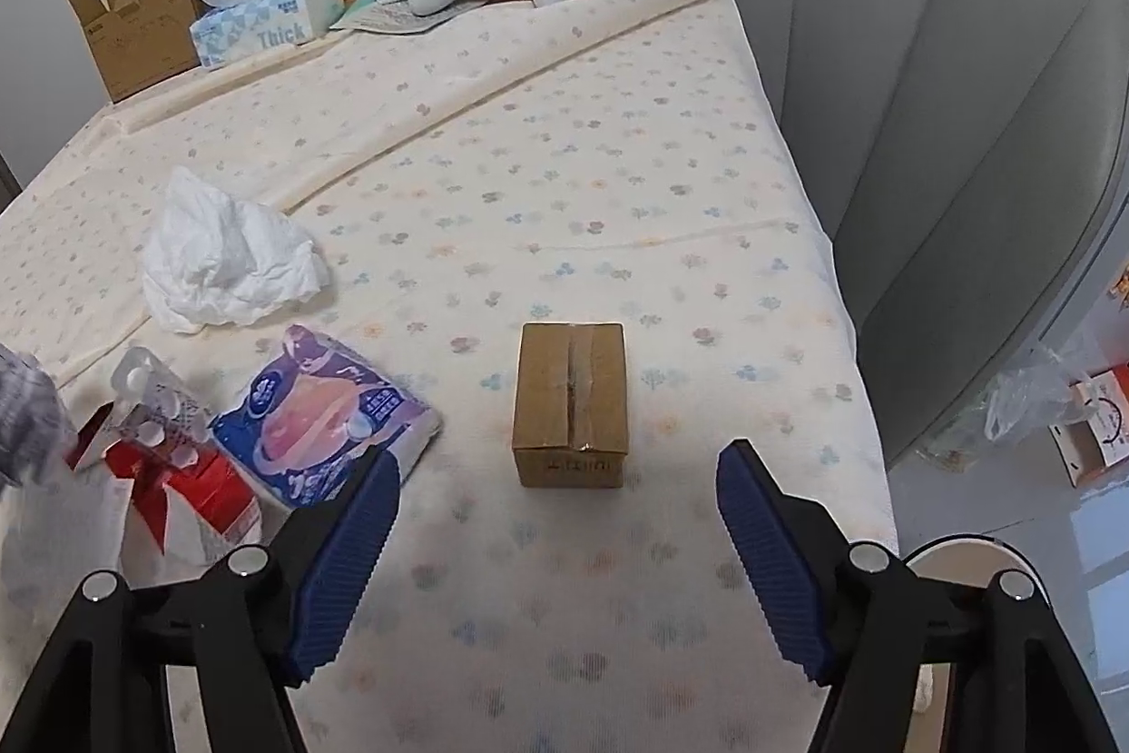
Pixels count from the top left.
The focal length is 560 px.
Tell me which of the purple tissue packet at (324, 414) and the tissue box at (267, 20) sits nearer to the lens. purple tissue packet
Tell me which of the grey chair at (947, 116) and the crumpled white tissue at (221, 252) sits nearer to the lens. crumpled white tissue
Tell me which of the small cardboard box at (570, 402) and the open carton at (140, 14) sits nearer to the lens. small cardboard box
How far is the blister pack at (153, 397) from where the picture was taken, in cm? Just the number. 15.5
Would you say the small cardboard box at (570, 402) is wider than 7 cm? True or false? false
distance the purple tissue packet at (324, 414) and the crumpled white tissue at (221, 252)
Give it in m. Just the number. 0.090
